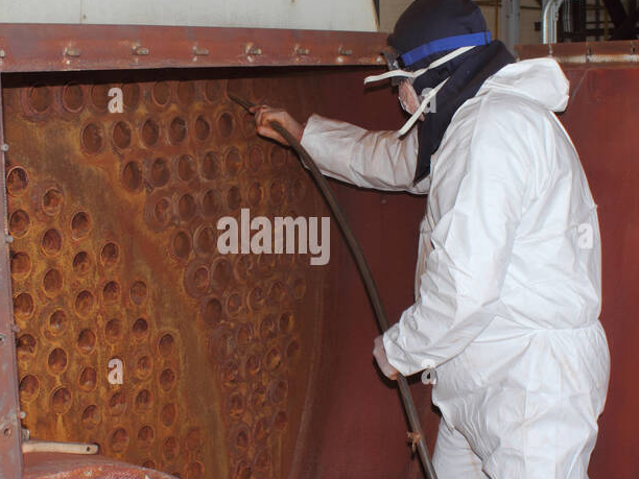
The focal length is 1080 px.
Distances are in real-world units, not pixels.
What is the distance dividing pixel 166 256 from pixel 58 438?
50 centimetres

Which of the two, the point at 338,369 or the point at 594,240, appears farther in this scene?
the point at 338,369

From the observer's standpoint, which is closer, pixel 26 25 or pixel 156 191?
pixel 26 25

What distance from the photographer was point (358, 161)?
9.28 feet

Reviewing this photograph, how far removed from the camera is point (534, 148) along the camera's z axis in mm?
2527

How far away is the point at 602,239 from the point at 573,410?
0.44 m

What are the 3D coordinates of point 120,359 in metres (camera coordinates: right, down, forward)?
(-0.44, 0.27, 2.36)

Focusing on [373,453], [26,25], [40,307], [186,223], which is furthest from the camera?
[373,453]

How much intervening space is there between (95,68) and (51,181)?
0.45 meters

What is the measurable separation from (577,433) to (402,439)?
2.13ft

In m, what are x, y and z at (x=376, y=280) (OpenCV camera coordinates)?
(0.17, 0.12, 3.17)

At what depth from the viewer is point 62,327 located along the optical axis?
220 cm

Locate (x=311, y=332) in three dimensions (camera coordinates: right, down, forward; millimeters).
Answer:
(-23, 263, 3044)

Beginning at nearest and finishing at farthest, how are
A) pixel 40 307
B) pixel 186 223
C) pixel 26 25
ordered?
pixel 26 25, pixel 40 307, pixel 186 223

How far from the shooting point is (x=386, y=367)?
2.66 meters

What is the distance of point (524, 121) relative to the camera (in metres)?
2.53

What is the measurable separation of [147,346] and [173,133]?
19.4 inches

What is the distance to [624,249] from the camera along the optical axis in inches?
105

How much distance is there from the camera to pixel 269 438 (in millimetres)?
2902

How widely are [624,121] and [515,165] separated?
0.34m

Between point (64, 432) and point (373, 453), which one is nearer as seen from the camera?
point (64, 432)

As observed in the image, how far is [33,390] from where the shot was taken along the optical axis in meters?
2.15

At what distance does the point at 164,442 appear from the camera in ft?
8.25
